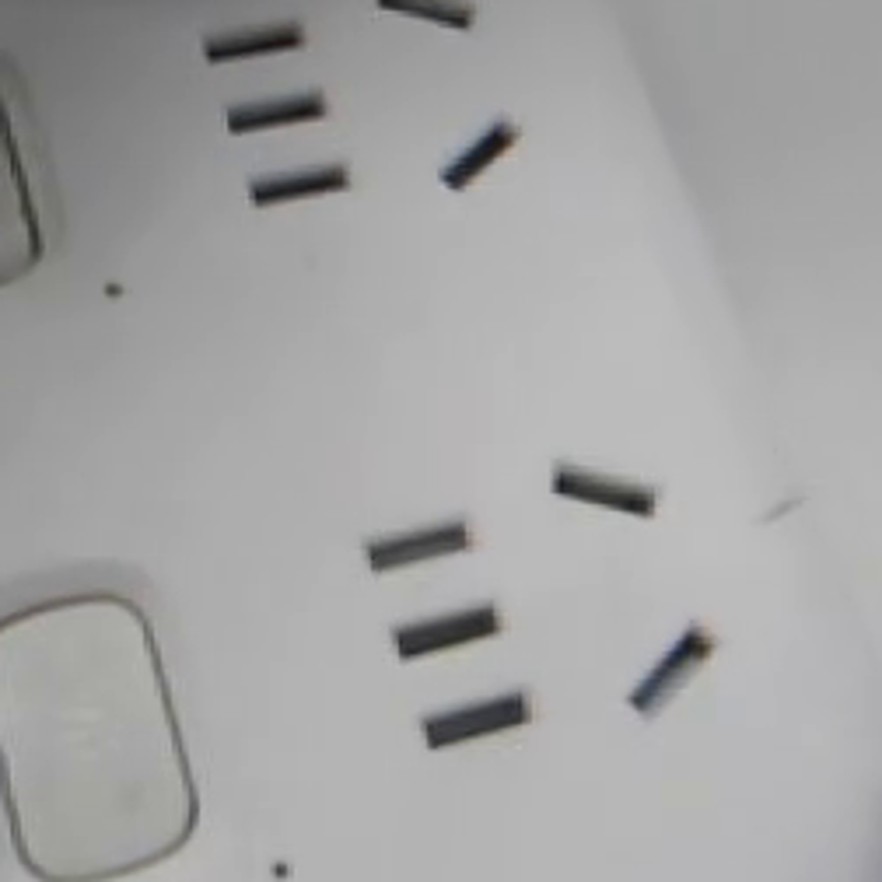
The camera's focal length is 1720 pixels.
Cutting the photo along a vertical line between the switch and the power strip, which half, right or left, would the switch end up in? Left.
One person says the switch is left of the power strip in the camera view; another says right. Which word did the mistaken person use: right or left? Right.
